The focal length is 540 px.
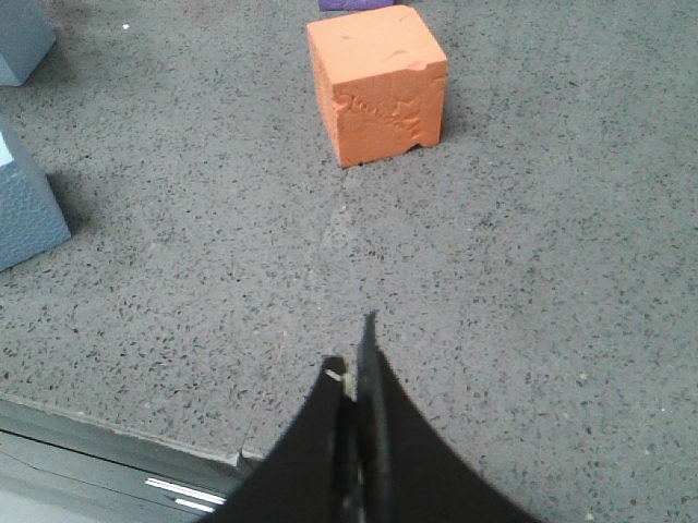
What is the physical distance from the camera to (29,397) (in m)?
0.246

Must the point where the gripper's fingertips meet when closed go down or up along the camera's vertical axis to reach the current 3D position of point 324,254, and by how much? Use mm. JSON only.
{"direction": "up", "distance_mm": 29}

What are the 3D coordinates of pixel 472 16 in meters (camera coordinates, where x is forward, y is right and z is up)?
(0.405, 0.095, 0.174)

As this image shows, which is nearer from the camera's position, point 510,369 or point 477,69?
point 510,369

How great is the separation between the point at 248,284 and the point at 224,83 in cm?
17.2

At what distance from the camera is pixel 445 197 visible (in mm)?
300

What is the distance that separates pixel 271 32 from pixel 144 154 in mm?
146

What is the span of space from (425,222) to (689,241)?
0.131 m

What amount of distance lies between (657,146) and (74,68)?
1.301 feet

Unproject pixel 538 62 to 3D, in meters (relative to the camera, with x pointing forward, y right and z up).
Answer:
(0.367, 0.131, 0.126)

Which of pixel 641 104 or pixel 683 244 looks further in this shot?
pixel 641 104

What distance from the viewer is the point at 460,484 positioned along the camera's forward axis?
0.068 m

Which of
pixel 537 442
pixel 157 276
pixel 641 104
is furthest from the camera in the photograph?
pixel 641 104

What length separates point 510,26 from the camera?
1.295 feet

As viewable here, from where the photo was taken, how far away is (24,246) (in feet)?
0.941

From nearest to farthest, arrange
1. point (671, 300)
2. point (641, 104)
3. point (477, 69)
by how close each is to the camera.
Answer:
point (671, 300), point (641, 104), point (477, 69)

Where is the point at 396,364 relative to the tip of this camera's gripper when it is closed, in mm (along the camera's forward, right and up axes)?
(127, 20, -20)

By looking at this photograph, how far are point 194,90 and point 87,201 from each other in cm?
11.0

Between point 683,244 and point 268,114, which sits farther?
point 268,114

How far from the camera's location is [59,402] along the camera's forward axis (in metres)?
0.243

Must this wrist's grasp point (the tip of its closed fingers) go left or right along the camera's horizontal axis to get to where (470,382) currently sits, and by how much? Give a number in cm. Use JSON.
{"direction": "right", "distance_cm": 5.2}

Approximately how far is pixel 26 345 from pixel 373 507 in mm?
246

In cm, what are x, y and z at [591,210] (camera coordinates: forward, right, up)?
(28.8, 13.1, 2.0)

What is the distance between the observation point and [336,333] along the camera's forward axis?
254 millimetres

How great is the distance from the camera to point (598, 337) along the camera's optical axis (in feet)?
0.802

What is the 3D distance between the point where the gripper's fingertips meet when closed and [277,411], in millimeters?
128

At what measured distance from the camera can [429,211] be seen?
0.967 feet
